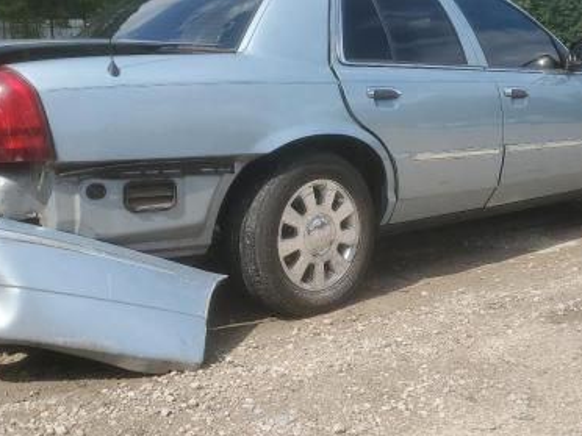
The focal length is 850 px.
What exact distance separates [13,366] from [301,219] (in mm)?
1283

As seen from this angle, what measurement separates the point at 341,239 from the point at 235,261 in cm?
54

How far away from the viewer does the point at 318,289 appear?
3.75 m

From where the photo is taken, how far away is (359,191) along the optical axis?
3.83 m

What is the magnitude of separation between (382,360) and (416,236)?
2463mm

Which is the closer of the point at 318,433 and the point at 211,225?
the point at 318,433

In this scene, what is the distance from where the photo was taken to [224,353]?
3.29m

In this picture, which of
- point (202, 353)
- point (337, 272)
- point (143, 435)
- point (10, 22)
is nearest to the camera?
point (143, 435)

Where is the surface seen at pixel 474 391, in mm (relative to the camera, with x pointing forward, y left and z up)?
(2916, -627, -592)

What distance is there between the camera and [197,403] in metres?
2.82

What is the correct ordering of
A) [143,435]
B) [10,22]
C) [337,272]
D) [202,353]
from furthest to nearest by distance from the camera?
[10,22]
[337,272]
[202,353]
[143,435]

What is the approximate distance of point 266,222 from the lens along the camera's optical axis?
3480mm

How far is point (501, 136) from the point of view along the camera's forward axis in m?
4.51

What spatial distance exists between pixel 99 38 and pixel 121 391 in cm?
193

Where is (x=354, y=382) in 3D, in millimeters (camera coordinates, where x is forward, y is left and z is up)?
(3001, -222, -575)

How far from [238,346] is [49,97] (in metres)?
1.21

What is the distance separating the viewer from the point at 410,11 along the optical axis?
4319 millimetres

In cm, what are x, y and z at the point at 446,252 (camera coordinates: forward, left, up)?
(511, -93, -21)

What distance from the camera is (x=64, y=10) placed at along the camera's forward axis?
112ft

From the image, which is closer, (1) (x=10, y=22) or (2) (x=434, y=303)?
(2) (x=434, y=303)

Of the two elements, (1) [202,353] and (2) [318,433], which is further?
(1) [202,353]

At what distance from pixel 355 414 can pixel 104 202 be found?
45.5 inches

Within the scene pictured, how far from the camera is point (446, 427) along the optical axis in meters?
2.66
